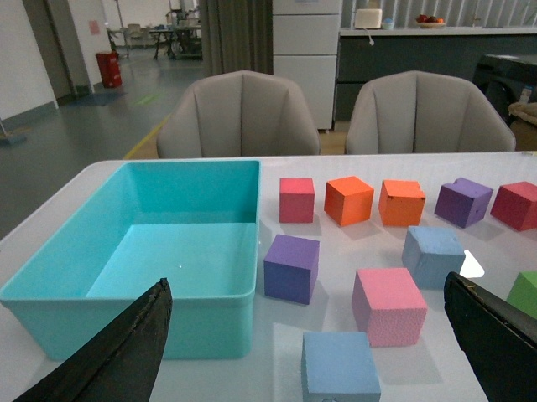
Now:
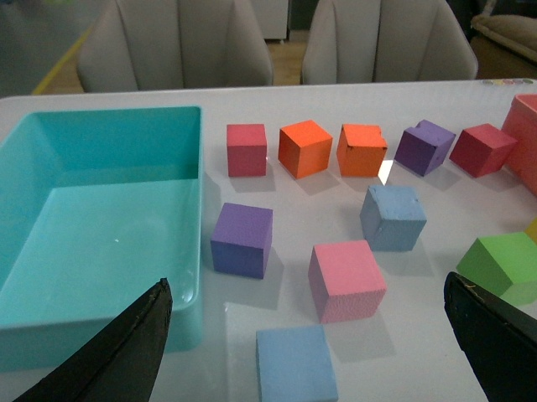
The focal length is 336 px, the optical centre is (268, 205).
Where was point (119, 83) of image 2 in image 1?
[188, 154]
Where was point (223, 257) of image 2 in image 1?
[274, 281]
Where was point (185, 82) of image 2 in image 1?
[243, 154]
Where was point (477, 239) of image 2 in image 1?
[520, 274]
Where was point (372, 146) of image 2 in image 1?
[411, 196]
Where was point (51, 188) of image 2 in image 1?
[130, 225]
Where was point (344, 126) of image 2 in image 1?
[384, 181]
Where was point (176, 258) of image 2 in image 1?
[231, 283]
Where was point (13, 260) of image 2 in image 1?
[97, 276]
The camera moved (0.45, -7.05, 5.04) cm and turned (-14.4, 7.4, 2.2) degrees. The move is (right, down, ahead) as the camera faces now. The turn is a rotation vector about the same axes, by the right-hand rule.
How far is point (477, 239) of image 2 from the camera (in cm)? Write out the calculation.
Same point in image 1: (520, 274)
Lens distortion: small
With the camera's turn undone = (520, 274) rotated by (14.4, -7.4, -2.2) degrees = (455, 178)
Shift in y = 178 - 239 = -61 px
Pixels from centre = 178 - 205 = -27 px
Depth = (focal length * move down - pixels from centre * move ahead) / shift = (336 * (-7.05) - (-27) * 5.04) / (-61) = (-2368.8 - (-136.08)) / (-61) = -2232.72 / (-61) = 36.6 cm
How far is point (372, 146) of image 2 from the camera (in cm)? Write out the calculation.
Same point in image 1: (411, 196)
Lens distortion: small
With the camera's turn undone = (411, 196) rotated by (14.4, -7.4, -2.2) degrees = (365, 107)
Shift in y = 107 - 146 = -39 px
Pixels from centre = 107 - 205 = -98 px
Depth = (focal length * move down - pixels from centre * move ahead) / shift = (336 * (-7.05) - (-98) * 5.04) / (-39) = (-2368.8 - (-493.92)) / (-39) = -1874.88 / (-39) = 48.1 cm
